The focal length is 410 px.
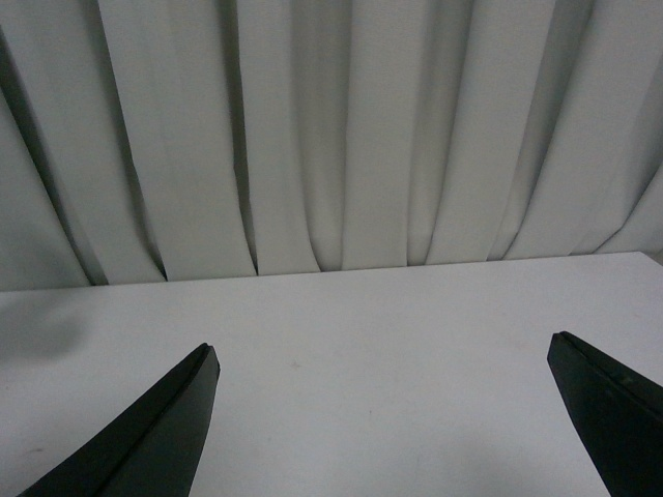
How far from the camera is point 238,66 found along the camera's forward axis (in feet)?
1.407

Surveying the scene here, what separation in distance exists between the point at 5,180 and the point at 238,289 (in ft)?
0.984

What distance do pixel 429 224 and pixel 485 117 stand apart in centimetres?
16.1

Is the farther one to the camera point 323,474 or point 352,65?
point 352,65

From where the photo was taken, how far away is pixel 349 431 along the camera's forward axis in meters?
0.380

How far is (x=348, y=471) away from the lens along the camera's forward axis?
1.135 ft

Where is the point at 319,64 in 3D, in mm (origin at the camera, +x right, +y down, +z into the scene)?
(-13, -204, 443)

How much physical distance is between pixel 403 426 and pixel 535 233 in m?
0.364

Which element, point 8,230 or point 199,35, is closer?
point 199,35

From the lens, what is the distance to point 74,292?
0.572 metres

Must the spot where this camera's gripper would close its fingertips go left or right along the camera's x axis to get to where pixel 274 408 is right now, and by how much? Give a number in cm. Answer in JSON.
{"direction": "left", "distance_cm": 6.4}

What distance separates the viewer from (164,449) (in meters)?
0.074

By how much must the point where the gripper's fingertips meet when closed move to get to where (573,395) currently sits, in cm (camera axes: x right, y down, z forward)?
(4.5, 0.9, -1.0)

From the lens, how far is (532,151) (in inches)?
20.44

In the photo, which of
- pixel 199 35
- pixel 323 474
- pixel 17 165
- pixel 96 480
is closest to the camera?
pixel 96 480

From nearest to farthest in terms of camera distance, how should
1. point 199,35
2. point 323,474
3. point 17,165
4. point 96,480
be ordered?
point 96,480
point 323,474
point 199,35
point 17,165

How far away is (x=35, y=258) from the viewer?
54.4 cm

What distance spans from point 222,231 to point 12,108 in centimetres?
25.8

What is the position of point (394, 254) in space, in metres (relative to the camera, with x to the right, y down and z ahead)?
(0.089, 0.001, 0.593)

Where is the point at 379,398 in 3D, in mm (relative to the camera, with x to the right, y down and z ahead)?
(48, 145, 413)

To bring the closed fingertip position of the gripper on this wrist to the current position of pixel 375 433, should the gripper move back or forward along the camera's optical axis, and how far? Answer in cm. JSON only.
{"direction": "forward", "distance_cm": 27.7}

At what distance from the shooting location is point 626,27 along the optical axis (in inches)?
16.83

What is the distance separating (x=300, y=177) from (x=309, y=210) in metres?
0.055

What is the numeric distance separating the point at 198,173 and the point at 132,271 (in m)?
0.195

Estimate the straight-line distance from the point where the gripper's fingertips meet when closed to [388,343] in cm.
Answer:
39.4

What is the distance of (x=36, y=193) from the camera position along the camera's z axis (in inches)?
19.25

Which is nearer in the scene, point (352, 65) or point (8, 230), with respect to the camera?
point (352, 65)
